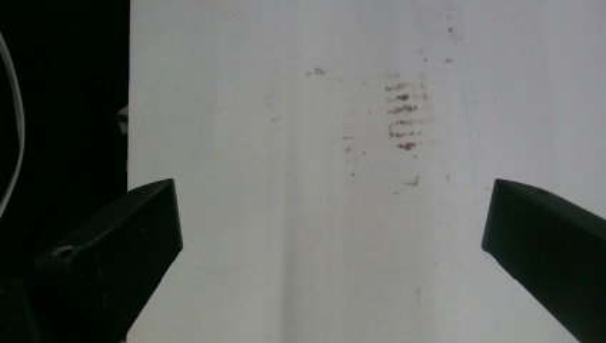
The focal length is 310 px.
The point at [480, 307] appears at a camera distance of 268 millimeters.
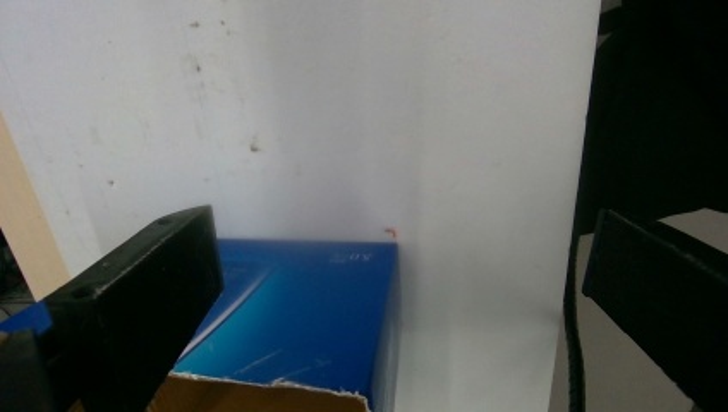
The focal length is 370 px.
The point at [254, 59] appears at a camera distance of 288 millimeters.
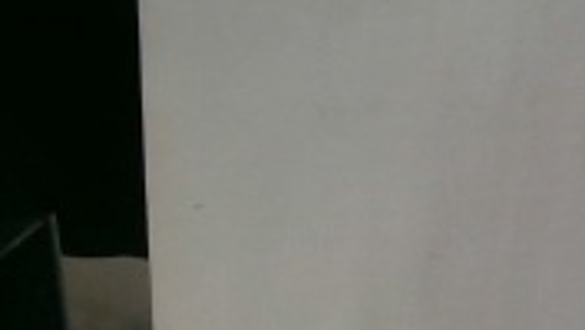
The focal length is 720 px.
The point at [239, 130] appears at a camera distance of 266 millimeters.
